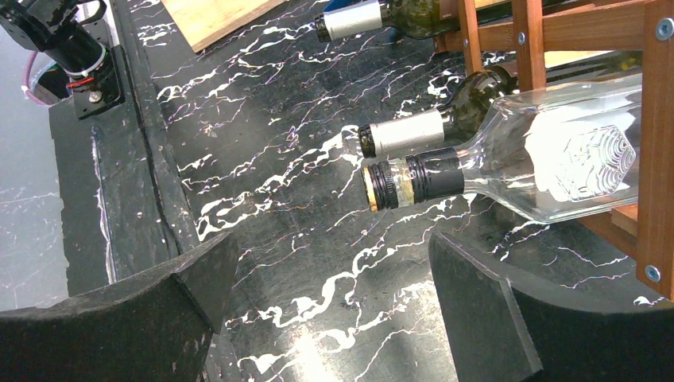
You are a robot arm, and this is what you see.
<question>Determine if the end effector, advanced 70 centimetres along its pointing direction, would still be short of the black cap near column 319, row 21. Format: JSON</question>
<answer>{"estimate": false}</answer>
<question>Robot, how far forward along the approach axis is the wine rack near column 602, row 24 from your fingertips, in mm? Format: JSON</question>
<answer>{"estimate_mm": 86}</answer>
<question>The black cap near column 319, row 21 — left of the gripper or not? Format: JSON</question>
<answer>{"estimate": true}</answer>
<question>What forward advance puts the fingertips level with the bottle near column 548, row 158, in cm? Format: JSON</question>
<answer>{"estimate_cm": 4.2}</answer>
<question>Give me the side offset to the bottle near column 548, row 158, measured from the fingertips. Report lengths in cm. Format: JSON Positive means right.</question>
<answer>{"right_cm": 10.9}</answer>
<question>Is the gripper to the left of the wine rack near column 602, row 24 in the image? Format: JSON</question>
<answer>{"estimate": true}</answer>
